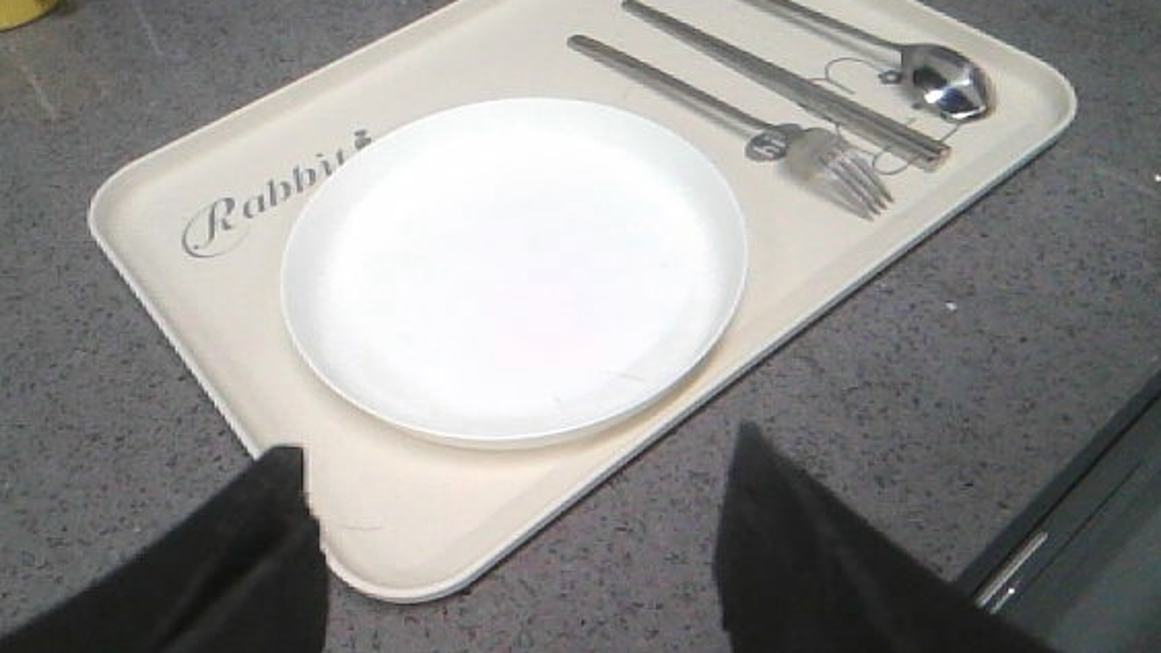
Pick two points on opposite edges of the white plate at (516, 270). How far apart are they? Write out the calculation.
True size ≈ 18.0 cm
Edge pixels: (283, 272), (745, 272)
Size in pixels = 745 - 283 = 462 px
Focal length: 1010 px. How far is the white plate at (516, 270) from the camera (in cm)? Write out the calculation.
Depth = focal length · true size / size in pixels = 1010 · 18.0 / 462 = 39.4 cm
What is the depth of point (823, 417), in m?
0.357
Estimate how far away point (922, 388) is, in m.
0.362
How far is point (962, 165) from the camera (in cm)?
43.0
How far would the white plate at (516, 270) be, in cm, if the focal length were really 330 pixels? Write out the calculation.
Depth = focal length · true size / size in pixels = 330 · 18.0 / 462 = 12.9 cm
